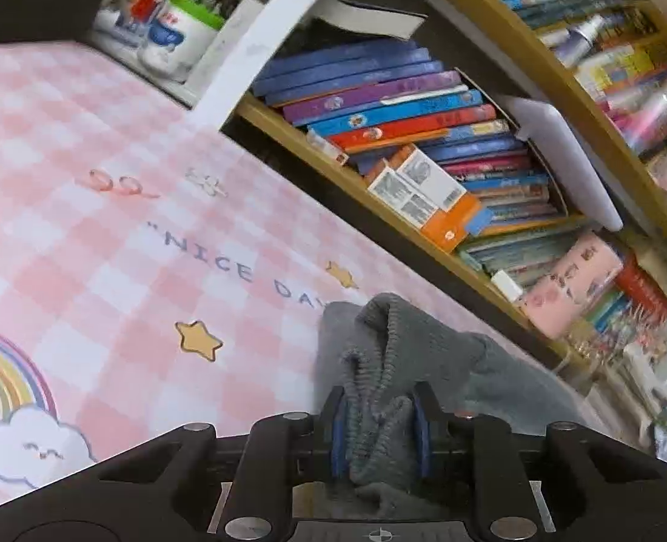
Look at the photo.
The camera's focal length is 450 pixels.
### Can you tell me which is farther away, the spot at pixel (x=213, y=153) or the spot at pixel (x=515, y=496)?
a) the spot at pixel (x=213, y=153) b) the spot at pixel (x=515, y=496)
a) the spot at pixel (x=213, y=153)

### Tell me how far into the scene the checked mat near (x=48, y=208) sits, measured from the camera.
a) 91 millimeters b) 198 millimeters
b) 198 millimeters

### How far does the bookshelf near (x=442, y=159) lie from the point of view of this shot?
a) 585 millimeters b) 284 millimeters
a) 585 millimeters

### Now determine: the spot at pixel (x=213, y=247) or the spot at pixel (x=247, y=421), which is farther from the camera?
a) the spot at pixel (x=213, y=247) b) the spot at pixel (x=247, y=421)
a) the spot at pixel (x=213, y=247)

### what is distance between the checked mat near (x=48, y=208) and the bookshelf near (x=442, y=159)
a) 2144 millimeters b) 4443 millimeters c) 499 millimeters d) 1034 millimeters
c) 499 millimeters

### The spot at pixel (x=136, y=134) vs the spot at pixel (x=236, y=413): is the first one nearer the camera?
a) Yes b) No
b) No

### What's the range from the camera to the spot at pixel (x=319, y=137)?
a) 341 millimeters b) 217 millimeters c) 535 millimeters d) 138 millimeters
c) 535 millimeters

